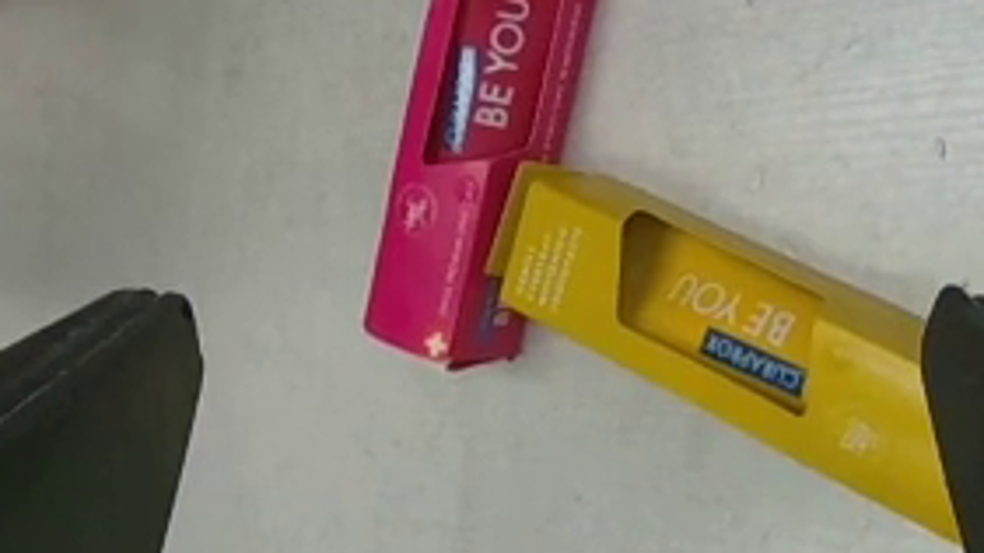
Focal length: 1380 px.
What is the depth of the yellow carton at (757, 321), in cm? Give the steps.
Physical span ~ 4.4 cm
Edges: (711, 410), (789, 261)
Span in the image = sqrt((789 - 711)**2 + (410 - 261)**2) = 168 px
Distance from the camera = focal length * physical span / span in the image = 1380 * 4.4 / 168 = 36.1 cm
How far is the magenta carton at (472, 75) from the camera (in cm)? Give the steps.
Physical span ~ 4.8 cm
Edges: (418, 63), (572, 97)
Span in the image = sqrt((572 - 418)**2 + (97 - 63)**2) = 158 px
Distance from the camera = focal length * physical span / span in the image = 1380 * 4.8 / 158 = 41.9 cm
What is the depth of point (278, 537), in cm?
49.3
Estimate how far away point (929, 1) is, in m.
0.364
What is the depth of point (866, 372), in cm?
33.1
